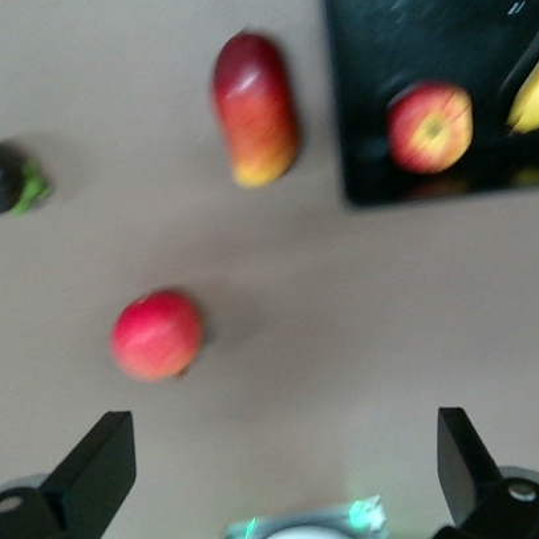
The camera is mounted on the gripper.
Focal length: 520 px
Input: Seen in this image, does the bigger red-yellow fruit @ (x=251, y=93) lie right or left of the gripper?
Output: Left.
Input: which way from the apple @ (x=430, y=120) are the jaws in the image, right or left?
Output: Left.
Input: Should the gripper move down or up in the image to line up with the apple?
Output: Up.
